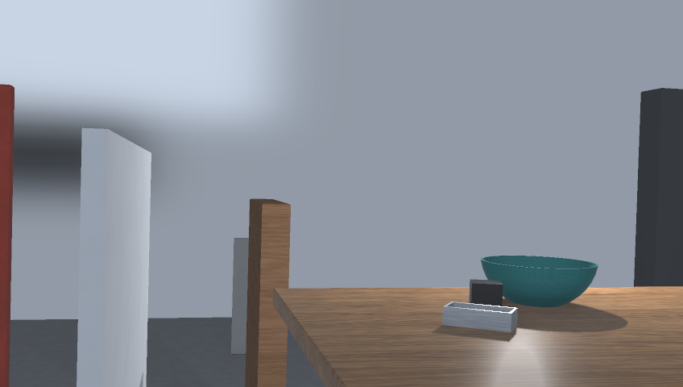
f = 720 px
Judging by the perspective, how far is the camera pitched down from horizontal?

About 1 deg

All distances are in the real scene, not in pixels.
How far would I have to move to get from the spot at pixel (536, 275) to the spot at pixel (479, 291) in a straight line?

About 10.1 cm

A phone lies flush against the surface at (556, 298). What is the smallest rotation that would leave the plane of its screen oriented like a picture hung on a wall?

About 47 deg

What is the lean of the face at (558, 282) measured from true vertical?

About 24 deg

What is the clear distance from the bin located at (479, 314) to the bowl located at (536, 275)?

About 13.0 cm

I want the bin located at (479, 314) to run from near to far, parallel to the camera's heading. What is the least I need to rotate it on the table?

About 67 deg

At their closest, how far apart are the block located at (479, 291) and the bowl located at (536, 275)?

About 2.2 cm

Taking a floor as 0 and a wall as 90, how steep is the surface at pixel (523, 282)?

About 64 deg

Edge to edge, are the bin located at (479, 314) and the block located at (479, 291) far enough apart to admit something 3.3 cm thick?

Yep

